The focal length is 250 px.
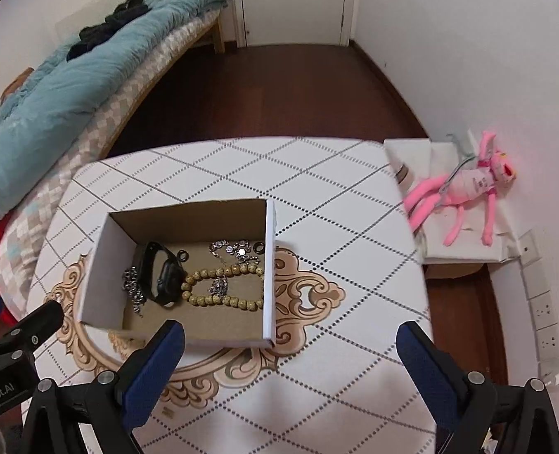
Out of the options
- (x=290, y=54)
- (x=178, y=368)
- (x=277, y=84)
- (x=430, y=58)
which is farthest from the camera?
(x=290, y=54)

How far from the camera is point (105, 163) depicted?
14.68 inches

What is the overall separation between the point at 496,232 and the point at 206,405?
769 millimetres

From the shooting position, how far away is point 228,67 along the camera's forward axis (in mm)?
1494

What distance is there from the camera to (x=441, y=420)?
0.05 metres

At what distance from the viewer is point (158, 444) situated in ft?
0.53

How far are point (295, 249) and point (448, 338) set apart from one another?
2.108 feet

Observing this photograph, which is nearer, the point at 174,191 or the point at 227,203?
the point at 227,203

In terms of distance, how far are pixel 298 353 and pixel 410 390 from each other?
4.74 inches

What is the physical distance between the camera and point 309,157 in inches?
13.49

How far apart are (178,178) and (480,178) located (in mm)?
706

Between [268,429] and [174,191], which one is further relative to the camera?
[174,191]

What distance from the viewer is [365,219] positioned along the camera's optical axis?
11.30 inches

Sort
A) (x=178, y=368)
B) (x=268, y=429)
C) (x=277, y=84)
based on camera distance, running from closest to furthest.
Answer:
(x=268, y=429)
(x=178, y=368)
(x=277, y=84)

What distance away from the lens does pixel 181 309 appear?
9.37 inches

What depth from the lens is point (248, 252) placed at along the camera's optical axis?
0.877 ft

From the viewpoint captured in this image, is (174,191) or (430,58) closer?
(174,191)

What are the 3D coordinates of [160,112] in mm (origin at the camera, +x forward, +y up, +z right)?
(1232, 665, -676)

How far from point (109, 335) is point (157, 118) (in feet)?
4.26

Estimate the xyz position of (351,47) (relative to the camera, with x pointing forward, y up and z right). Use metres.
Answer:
(1.710, 1.543, 0.582)

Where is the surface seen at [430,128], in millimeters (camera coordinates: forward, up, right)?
(893, 439, 636)

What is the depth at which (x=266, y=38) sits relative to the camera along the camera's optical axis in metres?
1.68

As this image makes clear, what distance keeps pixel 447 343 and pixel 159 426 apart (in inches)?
29.46
